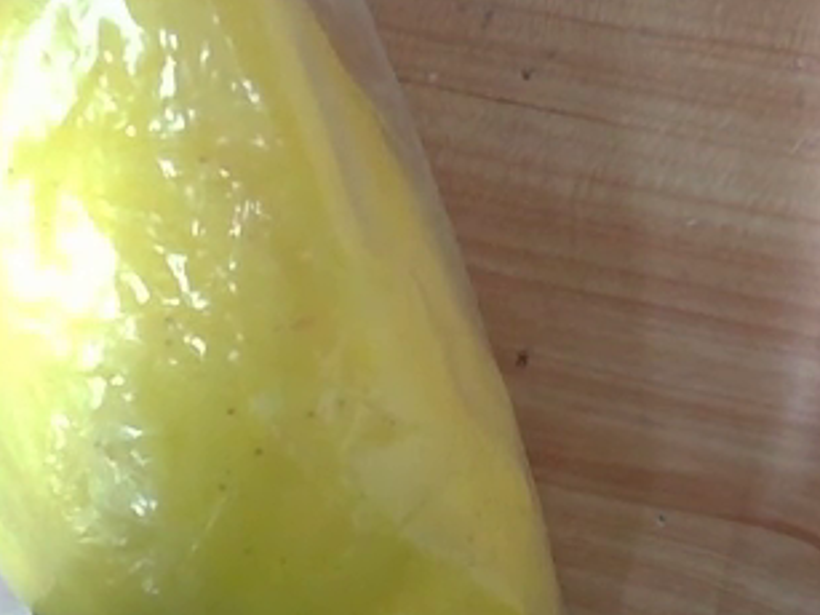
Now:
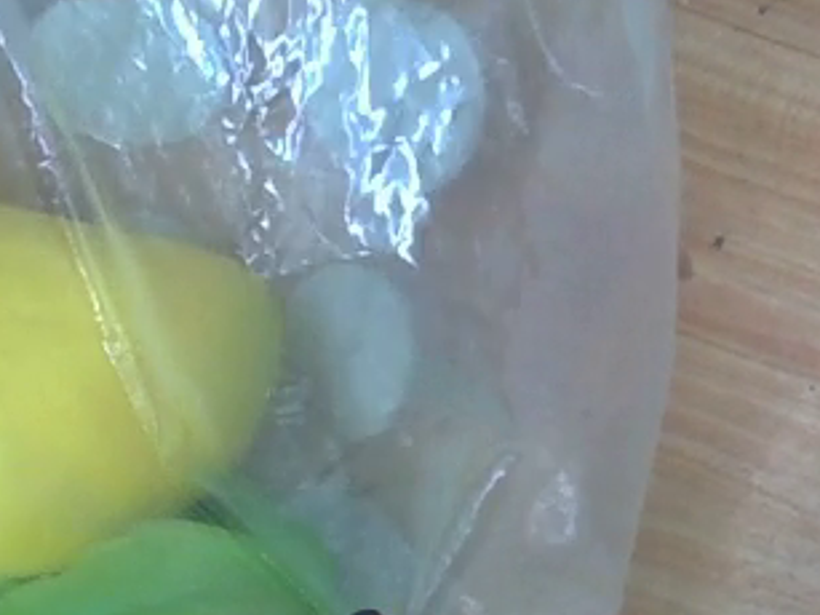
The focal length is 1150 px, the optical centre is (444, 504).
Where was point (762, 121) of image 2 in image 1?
[549, 209]
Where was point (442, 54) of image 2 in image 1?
hidden
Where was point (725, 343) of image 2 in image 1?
[550, 476]
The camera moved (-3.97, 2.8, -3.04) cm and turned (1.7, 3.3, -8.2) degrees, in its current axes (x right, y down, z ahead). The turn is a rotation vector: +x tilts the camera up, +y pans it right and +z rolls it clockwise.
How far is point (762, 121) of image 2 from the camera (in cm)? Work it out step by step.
In image 1: (549, 209)
Lens distortion: small
Without the rotation = (549, 209) rotated by (-1.7, -3.3, 8.2) degrees = (520, 259)
Shift in x = 520 - 762 = -242 px
Pixels from centre = 520 - 444 = 76 px
Depth = (focal length × move right - pixels from centre × move ahead) / shift = (1150 × (-3.97) - 76 × (-3.04)) / (-242) = (-4565.5 - (-231.04)) / (-242) = -4334.46 / (-242) = 17.9 cm
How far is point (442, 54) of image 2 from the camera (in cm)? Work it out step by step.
In image 1: hidden, so can't triangulate
Depth by eye ≈ 17.0 cm
